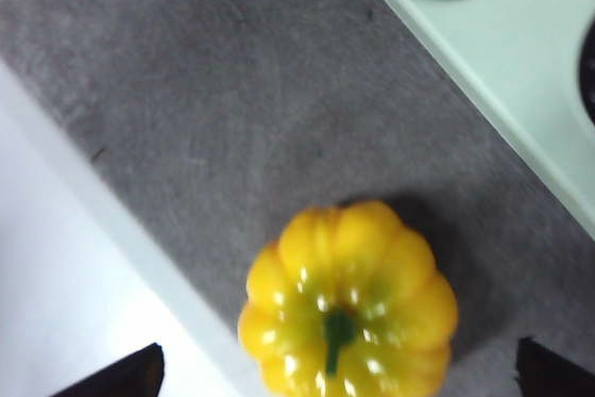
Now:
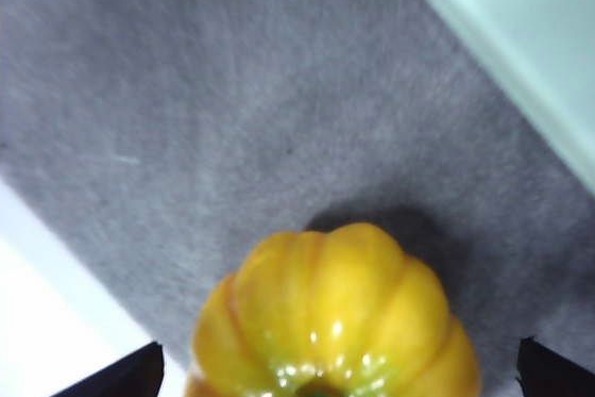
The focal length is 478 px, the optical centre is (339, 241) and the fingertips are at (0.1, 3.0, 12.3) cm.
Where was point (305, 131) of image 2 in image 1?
[331, 138]
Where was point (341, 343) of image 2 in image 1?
[355, 278]
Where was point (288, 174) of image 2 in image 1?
[317, 171]
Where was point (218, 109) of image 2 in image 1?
[267, 122]
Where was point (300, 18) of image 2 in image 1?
[329, 56]
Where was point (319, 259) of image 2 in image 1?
[340, 221]
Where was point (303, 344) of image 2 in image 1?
[328, 279]
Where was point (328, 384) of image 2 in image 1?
[346, 305]
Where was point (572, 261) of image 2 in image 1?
[533, 238]
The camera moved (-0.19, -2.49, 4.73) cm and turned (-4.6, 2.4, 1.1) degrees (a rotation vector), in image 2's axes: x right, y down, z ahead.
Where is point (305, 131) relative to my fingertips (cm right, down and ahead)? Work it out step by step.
Match in image 1: (331, 138)
Lens distortion: small
Corrected for the turn = (331, 138) rotated by (4.6, -2.4, -1.1) degrees = (308, 97)
Shift in y = 97 - 131 = -34 px
Pixels from centre = 97 - 241 = -144 px
Depth = (focal length * move down - pixels from centre * move ahead) / shift = (478 * (-2.49) - (-144) * 4.73) / (-34) = (-1190.22 - (-681.12)) / (-34) = -509.1 / (-34) = 15.0 cm
Right of the camera = (x - centre x) * depth / focal length = (305 - 339) * 15.0 / 478 = -1.1 cm
Down from the camera = (y - centre y) * depth / focal length = (131 - 241) * 15.0 / 478 = -3.5 cm
From the fingertips = (right, down, depth) - fingertips = (-1.1, -3.5, 15.0) - (0.1, 3.0, 12.3) = (-1.2, -6.5, 2.7) cm
Between the fingers? no
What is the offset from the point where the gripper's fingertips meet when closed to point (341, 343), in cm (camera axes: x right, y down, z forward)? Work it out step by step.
Match in image 1: (355, 278)
Lens distortion: small
Corrected for the turn = (355, 278) rotated by (4.6, -2.4, -1.1) degrees = (335, 239)
Shift in y = 239 - 343 = -104 px
Pixels from centre = 239 - 241 = -2 px
Depth = (focal length * move down - pixels from centre * move ahead) / shift = (478 * (-2.49) - (-2) * 4.73) / (-104) = (-1190.22 - (-9.46)) / (-104) = -1180.76 / (-104) = 11.4 cm
Right of the camera = (x - centre x) * depth / focal length = (341 - 339) * 11.4 / 478 = 0.0 cm
Down from the camera = (y - centre y) * depth / focal length = (343 - 241) * 11.4 / 478 = 2.4 cm
From the fingertips = (right, down, depth) - fingertips = (0.0, 2.4, 11.4) - (0.1, 3.0, 12.3) = (-0.1, -0.6, -0.9) cm
Between the fingers? yes
